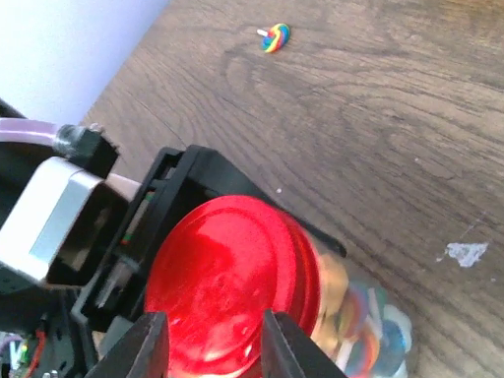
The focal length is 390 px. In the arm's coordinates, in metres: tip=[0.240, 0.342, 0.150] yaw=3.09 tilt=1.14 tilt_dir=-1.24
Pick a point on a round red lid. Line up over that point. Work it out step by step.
Round red lid: at (223, 269)
Spot straight below the gripper: (355, 374)
Gap right in the image ≈ -0.012 m
Gap up in the image ≈ 0.026 m
Image right, in the arm's axes = (cos(yaw), sin(yaw)) = (cos(3.09), sin(3.09)) = (-0.999, 0.052)
Image up, in the arm's axes = (-sin(yaw), cos(yaw)) = (-0.052, -0.999)
Move = gap right · image right + gap up · image up = -0.012 · (-0.999, 0.052) + 0.026 · (-0.052, -0.999) = (0.011, -0.027) m
New position = tip + move = (0.240, 0.342) + (0.011, -0.027) = (0.251, 0.315) m
Distance to move = √(0.011² + (-0.027)²) = 0.029 m
Lined up to begin with (within 0.02 m)? 0.029 ≥ 0.02, so no
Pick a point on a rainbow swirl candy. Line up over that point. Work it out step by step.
Rainbow swirl candy: at (279, 33)
Spot straight below the gripper: (355, 374)
Gap right in the image ≈ -0.025 m
Gap up in the image ≈ 0.280 m
Image right, in the arm's axes = (cos(yaw), sin(yaw)) = (cos(3.09), sin(3.09)) = (-0.999, 0.052)
Image up, in the arm's axes = (-sin(yaw), cos(yaw)) = (-0.052, -0.999)
Move = gap right · image right + gap up · image up = -0.025 · (-0.999, 0.052) + 0.280 · (-0.052, -0.999) = (0.010, -0.281) m
New position = tip + move = (0.240, 0.342) + (0.010, -0.281) = (0.250, 0.061) m
Distance to move = √(0.010² + (-0.281)²) = 0.281 m
Lined up to begin with (within 0.02 m)? 0.281 ≥ 0.02, so no
